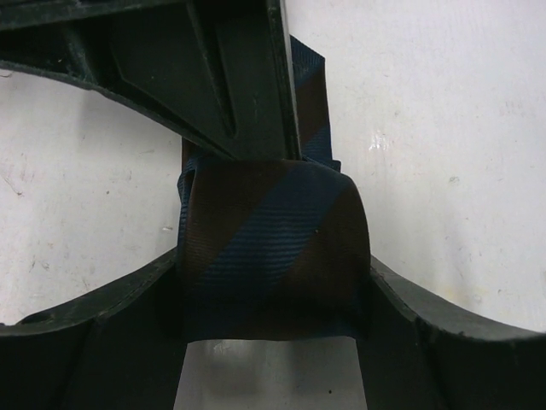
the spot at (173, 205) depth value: 16 centimetres
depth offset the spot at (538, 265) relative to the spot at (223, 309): 5 centimetres
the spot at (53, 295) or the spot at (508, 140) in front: the spot at (53, 295)
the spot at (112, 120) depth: 18 centimetres
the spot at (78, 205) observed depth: 16 centimetres
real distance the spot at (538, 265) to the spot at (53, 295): 21 centimetres
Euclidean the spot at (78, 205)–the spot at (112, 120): 4 centimetres
